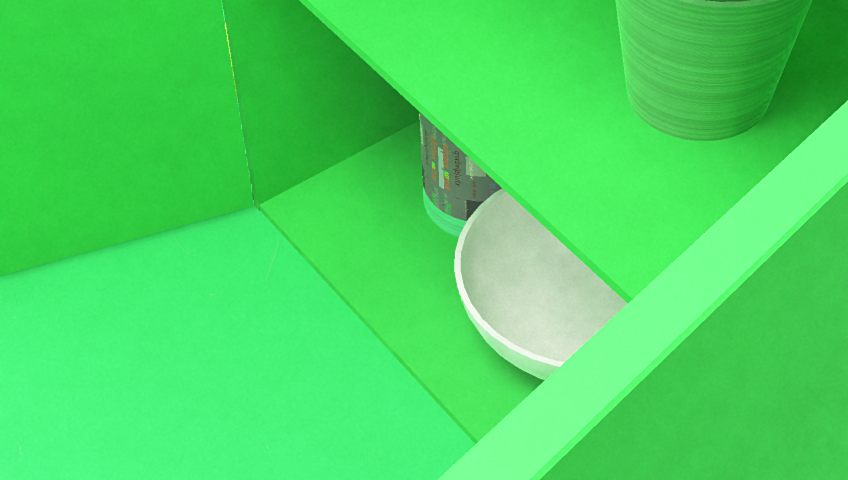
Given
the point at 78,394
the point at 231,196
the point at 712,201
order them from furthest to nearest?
the point at 231,196
the point at 78,394
the point at 712,201

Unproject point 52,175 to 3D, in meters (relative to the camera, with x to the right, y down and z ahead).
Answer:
(-0.194, -0.034, 0.822)

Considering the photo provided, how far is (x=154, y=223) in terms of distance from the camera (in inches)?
34.35

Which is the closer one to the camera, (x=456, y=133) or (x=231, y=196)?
(x=456, y=133)

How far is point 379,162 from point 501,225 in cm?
11.0

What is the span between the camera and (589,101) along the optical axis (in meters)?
0.647

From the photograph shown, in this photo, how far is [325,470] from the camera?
0.773 m

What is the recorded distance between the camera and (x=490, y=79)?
65.7 cm

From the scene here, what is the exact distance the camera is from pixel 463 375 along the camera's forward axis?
0.803m

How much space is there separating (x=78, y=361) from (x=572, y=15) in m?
0.324

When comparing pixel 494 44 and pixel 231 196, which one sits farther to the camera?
pixel 231 196

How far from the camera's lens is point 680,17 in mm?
573

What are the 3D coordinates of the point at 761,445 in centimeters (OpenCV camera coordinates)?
(8.5, 5.2, 39.7)

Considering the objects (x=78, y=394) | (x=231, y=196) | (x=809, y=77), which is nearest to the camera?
(x=809, y=77)

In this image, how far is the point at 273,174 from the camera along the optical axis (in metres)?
0.879

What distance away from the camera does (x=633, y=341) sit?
0.311m

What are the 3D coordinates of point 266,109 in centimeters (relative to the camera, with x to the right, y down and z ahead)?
(-8.4, -7.0, 84.3)

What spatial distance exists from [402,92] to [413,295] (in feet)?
0.666

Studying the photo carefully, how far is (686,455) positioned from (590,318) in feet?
1.536

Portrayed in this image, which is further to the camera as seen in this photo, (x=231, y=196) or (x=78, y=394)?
(x=231, y=196)

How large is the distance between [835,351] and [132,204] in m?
0.526

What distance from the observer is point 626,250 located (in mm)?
592

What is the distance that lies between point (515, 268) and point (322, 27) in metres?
0.163
